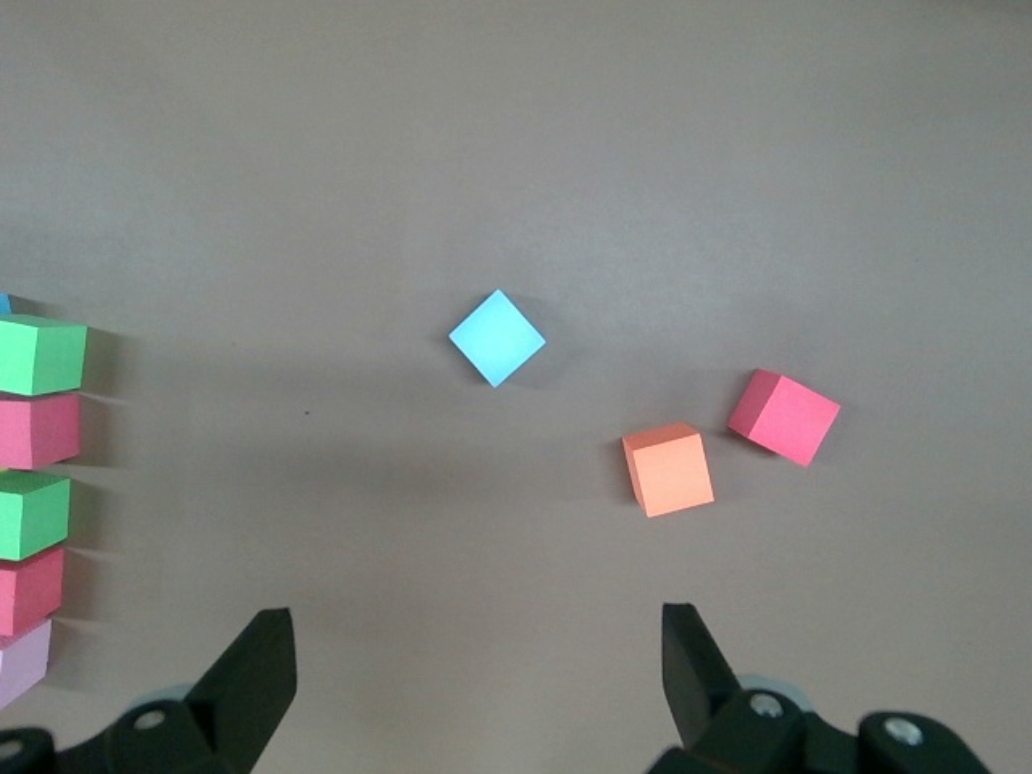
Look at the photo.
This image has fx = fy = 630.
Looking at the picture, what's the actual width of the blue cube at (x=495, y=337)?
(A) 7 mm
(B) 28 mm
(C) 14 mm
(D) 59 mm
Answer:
D
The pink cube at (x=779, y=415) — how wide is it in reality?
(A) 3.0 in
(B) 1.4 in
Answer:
A
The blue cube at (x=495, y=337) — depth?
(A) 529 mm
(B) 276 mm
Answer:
A
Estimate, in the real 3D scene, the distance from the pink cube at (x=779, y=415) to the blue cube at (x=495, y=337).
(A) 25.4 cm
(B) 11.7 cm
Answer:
A
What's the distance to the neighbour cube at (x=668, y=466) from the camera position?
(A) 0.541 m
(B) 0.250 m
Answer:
A
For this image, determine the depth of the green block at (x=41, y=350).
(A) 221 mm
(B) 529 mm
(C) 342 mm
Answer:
B
